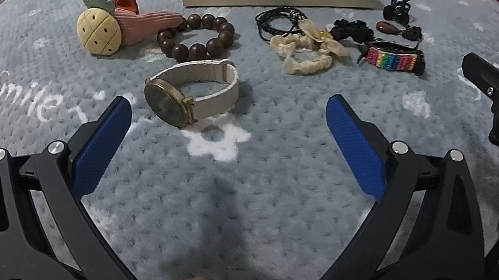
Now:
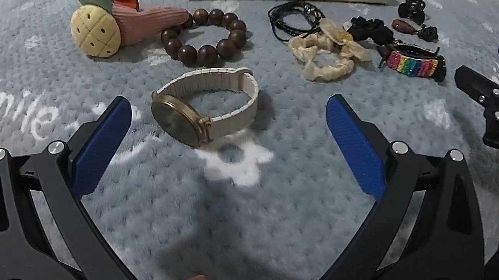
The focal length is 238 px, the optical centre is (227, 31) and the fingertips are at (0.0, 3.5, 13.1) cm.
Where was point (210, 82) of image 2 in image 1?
[198, 74]
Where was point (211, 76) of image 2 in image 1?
[198, 67]
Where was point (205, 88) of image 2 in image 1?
[194, 79]
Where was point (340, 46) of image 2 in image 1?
[319, 44]
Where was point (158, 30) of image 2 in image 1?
[155, 31]
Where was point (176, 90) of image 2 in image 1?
[167, 79]
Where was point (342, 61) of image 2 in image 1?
[321, 56]
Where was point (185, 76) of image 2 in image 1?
[175, 67]
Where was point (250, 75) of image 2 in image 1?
[232, 66]
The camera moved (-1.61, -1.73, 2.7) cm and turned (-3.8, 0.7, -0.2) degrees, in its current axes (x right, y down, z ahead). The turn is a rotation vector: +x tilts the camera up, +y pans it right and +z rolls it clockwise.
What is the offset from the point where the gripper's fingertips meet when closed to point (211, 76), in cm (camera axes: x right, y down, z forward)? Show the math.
Same point in image 1: (198, 67)
Lens distortion: small
With the camera's turn undone = (198, 67) rotated by (3.8, -0.7, 0.2) degrees = (195, 51)
Shift in y = 51 - 76 = -25 px
Pixels from centre = 51 - 31 = 20 px
Depth = (focal length × move down - pixels from centre × move ahead) / shift = (238 × (-1.73) - 20 × 2.7) / (-25) = (-411.74 - 54) / (-25) = -465.74 / (-25) = 18.6 cm
Right of the camera = (x - centre x) × depth / focal length = (211 - 227) × 18.6 / 238 = -1.3 cm
Down from the camera = (y - centre y) × depth / focal length = (76 - 31) × 18.6 / 238 = 3.5 cm
From the fingertips = (right, down, depth) - fingertips = (-1.3, 3.5, 18.6) - (0.0, 3.5, 13.1) = (-1.3, 0.0, 5.5) cm
Between the fingers? no
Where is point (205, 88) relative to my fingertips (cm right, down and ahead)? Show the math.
Same point in image 1: (194, 79)
Lens distortion: small
With the camera's turn undone = (194, 79) rotated by (3.8, -0.7, 0.2) degrees = (191, 63)
Shift in y = 63 - 88 = -25 px
Pixels from centre = 63 - 31 = 32 px
Depth = (focal length × move down - pixels from centre × move ahead) / shift = (238 × (-1.73) - 32 × 2.7) / (-25) = (-411.74 - 86.4) / (-25) = -498.14 / (-25) = 19.9 cm
Right of the camera = (x - centre x) × depth / focal length = (205 - 227) × 19.9 / 238 = -1.8 cm
Down from the camera = (y - centre y) × depth / focal length = (88 - 31) × 19.9 / 238 = 4.8 cm
From the fingertips = (right, down, depth) - fingertips = (-1.8, 4.8, 19.9) - (0.0, 3.5, 13.1) = (-1.8, 1.3, 6.8) cm
Between the fingers? no
